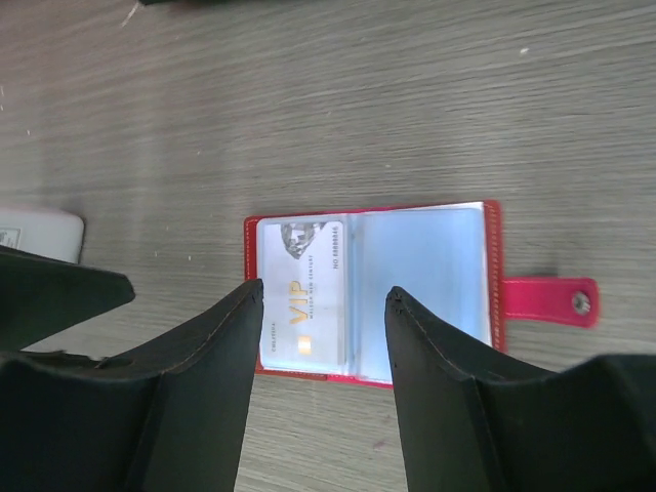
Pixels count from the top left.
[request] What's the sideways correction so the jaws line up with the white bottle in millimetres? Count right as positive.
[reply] -221
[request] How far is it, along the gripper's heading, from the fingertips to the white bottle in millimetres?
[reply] 126
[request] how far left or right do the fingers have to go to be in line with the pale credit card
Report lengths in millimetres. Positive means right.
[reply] -15
